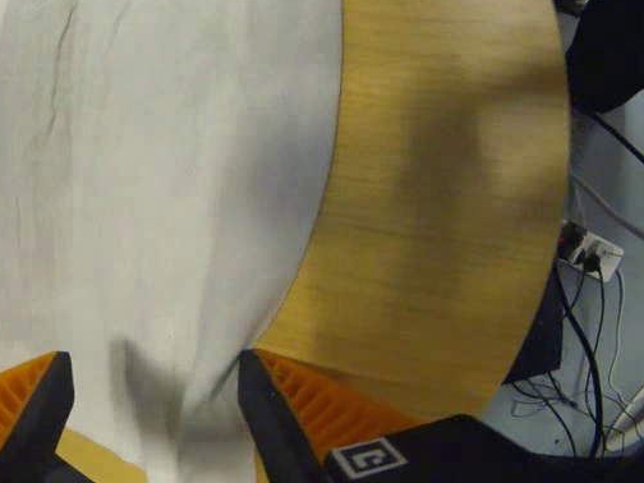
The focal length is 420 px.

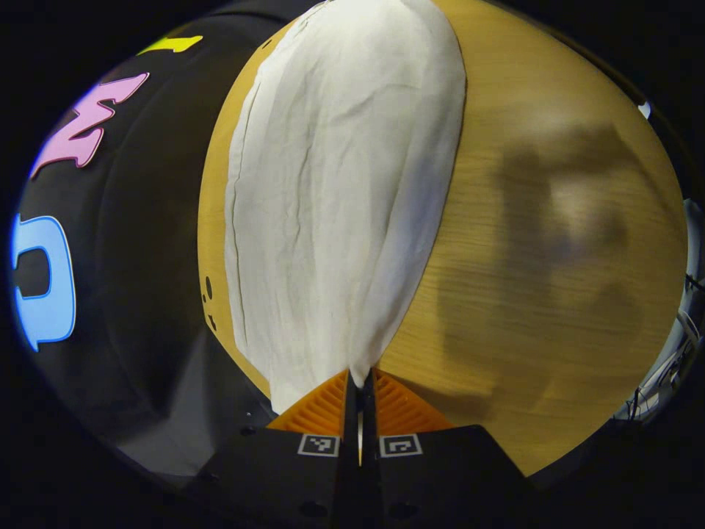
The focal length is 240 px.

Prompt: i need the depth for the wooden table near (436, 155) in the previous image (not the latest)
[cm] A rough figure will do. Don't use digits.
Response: Thirteen centimetres

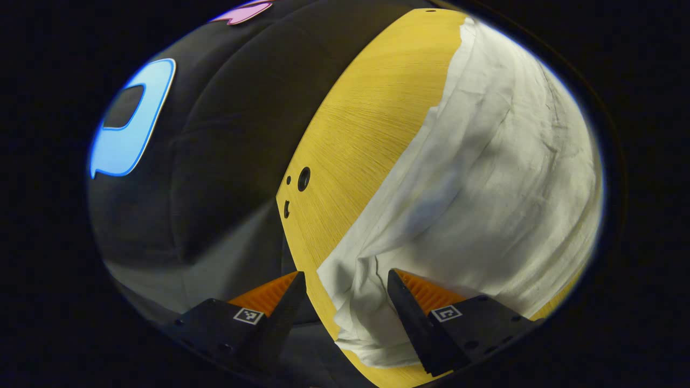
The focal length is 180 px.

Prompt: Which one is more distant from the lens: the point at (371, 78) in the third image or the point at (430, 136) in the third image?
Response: The point at (371, 78) in the third image

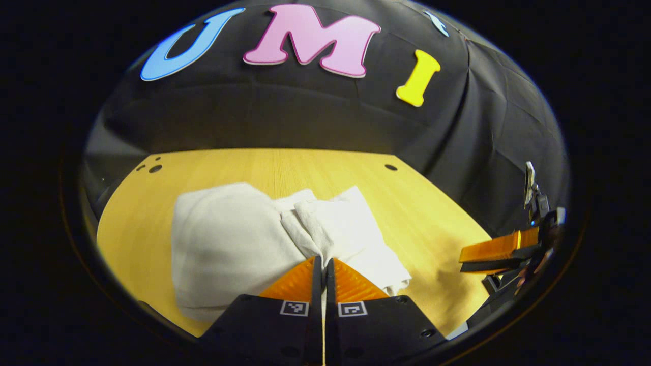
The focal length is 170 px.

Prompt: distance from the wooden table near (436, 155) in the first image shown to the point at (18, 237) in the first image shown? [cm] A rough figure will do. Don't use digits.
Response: Twenty-five centimetres

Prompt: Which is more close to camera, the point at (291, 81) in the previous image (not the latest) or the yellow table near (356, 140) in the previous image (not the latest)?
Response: The yellow table near (356, 140) in the previous image (not the latest)

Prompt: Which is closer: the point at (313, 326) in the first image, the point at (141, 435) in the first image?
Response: The point at (313, 326) in the first image

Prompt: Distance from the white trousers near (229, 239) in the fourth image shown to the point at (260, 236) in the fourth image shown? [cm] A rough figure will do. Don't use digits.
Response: Four centimetres

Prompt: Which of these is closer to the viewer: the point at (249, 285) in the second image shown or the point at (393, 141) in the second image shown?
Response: The point at (393, 141) in the second image shown

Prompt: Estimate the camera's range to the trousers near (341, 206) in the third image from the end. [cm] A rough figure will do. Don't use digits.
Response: Fifteen centimetres

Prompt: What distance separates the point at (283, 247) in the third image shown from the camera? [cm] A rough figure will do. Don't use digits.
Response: Fifty centimetres

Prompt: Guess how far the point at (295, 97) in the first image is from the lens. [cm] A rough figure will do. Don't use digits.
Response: Fourteen centimetres

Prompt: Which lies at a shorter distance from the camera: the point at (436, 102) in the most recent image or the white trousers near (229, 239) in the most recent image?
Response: The white trousers near (229, 239) in the most recent image

